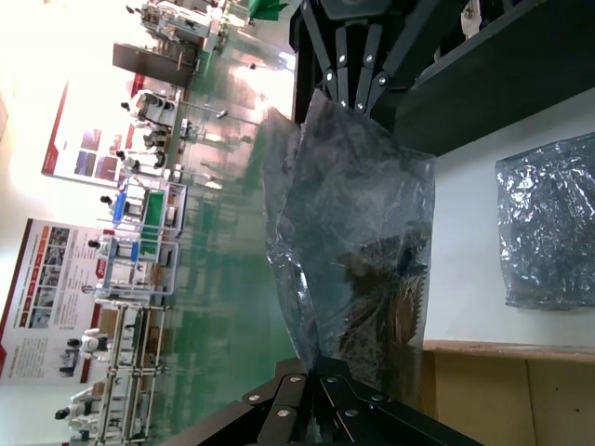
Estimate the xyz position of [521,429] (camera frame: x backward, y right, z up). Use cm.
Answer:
(-36.5, 22.9, -21.1)

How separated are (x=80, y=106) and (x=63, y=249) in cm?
271.3

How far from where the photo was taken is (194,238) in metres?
5.862

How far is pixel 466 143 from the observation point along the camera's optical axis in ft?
1.592

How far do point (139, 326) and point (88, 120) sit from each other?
402.9 centimetres

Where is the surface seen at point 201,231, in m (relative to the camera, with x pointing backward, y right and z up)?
(-5.572, -1.431, -0.162)

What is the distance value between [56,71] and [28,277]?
381.1 centimetres

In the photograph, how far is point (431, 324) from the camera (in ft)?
1.591

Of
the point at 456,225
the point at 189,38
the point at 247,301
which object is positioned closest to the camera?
the point at 456,225

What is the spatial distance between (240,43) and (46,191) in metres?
4.437

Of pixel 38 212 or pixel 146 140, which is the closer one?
pixel 146 140

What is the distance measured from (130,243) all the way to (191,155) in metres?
2.030

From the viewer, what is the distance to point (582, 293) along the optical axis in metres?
0.334

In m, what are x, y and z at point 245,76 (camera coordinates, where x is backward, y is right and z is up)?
(-4.551, -0.615, 1.809)

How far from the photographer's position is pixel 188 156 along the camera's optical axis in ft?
23.739

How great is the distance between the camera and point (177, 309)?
609.2 centimetres

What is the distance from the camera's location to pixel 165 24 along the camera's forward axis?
17.623ft

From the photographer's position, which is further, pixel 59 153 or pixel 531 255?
pixel 59 153

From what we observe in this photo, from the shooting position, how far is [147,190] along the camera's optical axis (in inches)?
245.17

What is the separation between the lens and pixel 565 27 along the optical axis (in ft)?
0.952

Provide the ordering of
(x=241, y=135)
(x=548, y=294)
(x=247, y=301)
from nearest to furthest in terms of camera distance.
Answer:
(x=548, y=294) → (x=247, y=301) → (x=241, y=135)

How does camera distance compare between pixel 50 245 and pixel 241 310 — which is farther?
pixel 50 245

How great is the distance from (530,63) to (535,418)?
341mm
